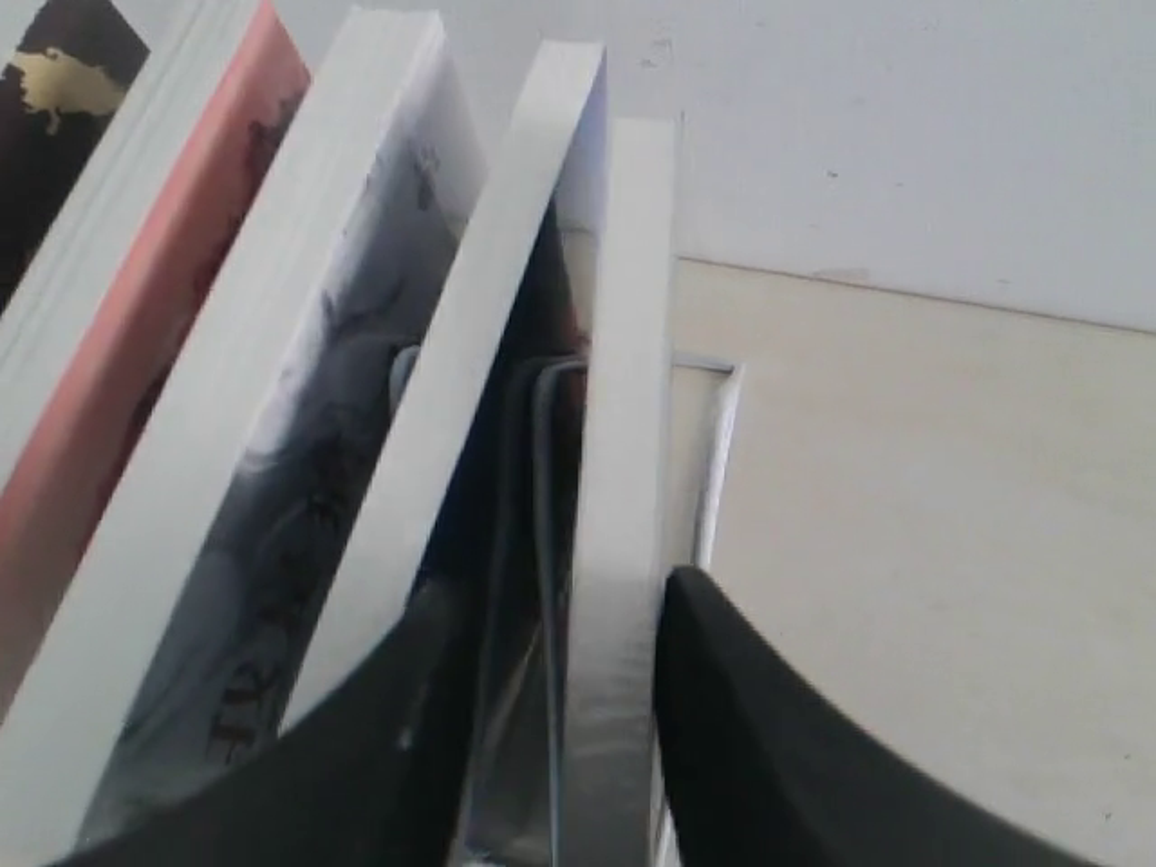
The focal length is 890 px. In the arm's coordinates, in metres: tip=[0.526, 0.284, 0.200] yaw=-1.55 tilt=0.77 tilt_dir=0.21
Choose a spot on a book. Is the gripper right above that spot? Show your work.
Book: pixel (74, 64)
Spot straight below the gripper: (570, 632)
Offset right in the image ≈ -0.110 m
Offset up in the image ≈ 0.122 m
Image right, in the arm's axes = (cos(yaw), sin(yaw)) = (cos(-1.55), sin(-1.55)) = (0.021, -1.000)
Image up, in the arm's axes = (-sin(yaw), cos(yaw)) = (1.000, 0.021)
Move = offset right * image right + offset up * image up = -0.110 * (0.021, -1.000) + 0.122 * (1.000, 0.021) = (0.120, 0.113) m
Target = tip + move = (0.526, 0.284) + (0.120, 0.113) = (0.646, 0.397) m
Length of the move = sqrt(0.120^2 + 0.113^2) = 0.165 m
Lined up (within 0.02 m)? 0.165 >= 0.02, so no
